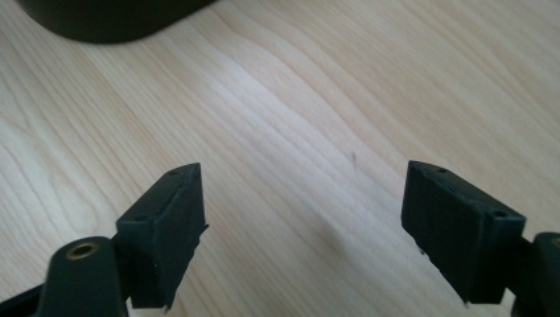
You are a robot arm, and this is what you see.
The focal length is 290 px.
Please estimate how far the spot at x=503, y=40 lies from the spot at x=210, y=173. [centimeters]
It comes to 21.6 centimeters.
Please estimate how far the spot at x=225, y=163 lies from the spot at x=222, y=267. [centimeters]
It comes to 4.5 centimeters.
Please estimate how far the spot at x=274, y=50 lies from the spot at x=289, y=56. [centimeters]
It comes to 0.9 centimeters.
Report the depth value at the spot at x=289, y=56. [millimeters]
The camera is 159 millimeters from the spot at x=289, y=56.
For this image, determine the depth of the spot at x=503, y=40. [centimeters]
The spot at x=503, y=40 sits about 19.6 centimeters away.
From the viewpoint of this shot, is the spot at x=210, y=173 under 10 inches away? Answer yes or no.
Yes.
